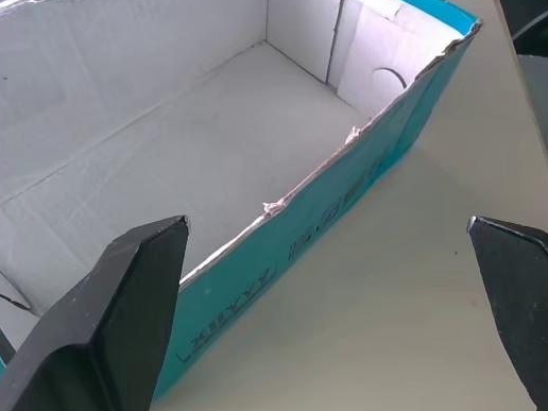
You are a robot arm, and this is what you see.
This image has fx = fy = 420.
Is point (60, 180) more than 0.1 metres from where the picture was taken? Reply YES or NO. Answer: YES
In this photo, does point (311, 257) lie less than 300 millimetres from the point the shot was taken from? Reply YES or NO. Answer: YES
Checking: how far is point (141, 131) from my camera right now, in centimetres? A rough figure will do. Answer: Around 26 centimetres
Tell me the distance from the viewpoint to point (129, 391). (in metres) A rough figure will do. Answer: Around 0.07 metres
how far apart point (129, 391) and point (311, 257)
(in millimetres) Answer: Around 160 millimetres
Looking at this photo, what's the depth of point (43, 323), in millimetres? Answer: Around 64 millimetres
